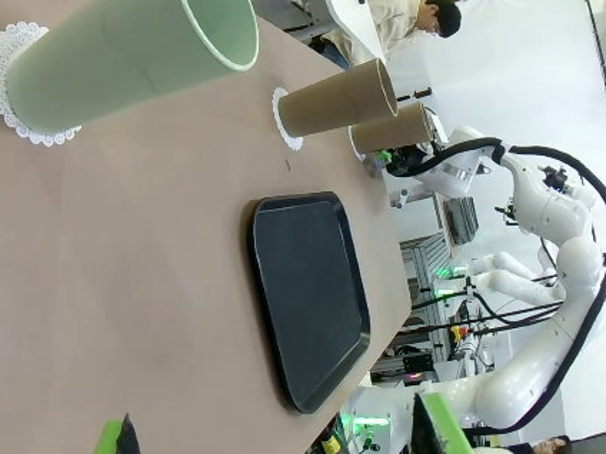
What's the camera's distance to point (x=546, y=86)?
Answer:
approximately 336.3 centimetres
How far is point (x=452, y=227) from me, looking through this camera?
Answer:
approximately 258.5 centimetres
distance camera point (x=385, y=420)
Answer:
approximately 107.0 centimetres
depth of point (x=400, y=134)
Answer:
approximately 105.4 centimetres
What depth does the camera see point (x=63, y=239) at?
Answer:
approximately 32.8 centimetres
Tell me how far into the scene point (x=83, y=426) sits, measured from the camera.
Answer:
approximately 30.7 centimetres
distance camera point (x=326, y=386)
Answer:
approximately 66.6 centimetres
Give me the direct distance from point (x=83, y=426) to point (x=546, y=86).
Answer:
approximately 377.6 centimetres
